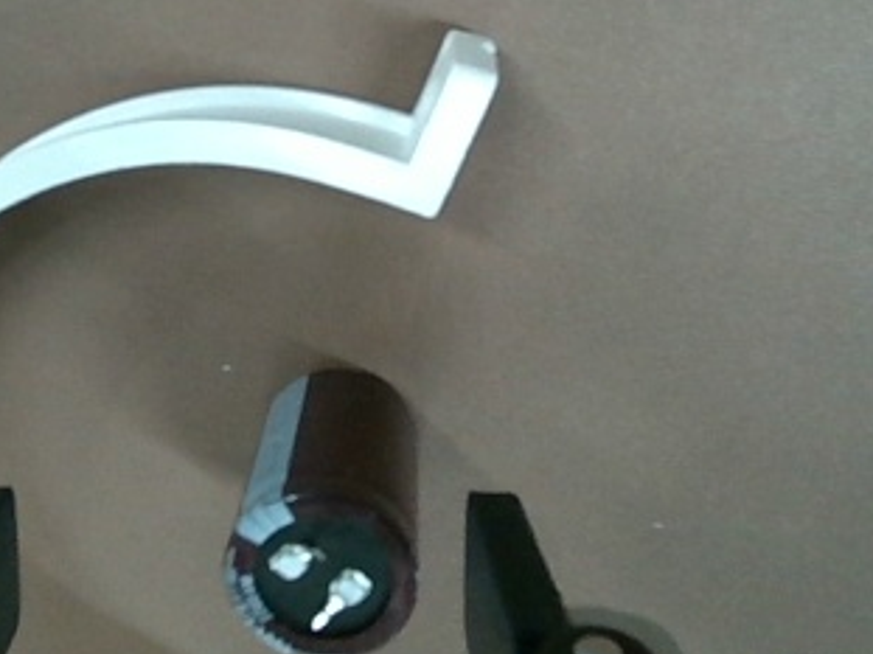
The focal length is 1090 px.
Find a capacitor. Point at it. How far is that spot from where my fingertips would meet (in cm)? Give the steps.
Where the fingertips would meet: pixel (238, 577), depth ~ 16.4 cm
Capacitor: pixel (318, 568), depth ~ 15.5 cm
Forward = object depth - fingertip depth = 15.5 - 16.4 = -0.9 cm
Right of the fingertips ~ 1.2 cm
Down from the fingertips ~ -0.5 cm
Straight-line distance = sqrt(forward**2 + right**2 + down**2) = sqrt((-0.9)**2 + 1.2**2 + (-0.5)**2) = 1.6 cm
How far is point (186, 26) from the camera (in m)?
0.19
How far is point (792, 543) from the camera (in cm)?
19.9
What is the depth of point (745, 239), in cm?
18.7
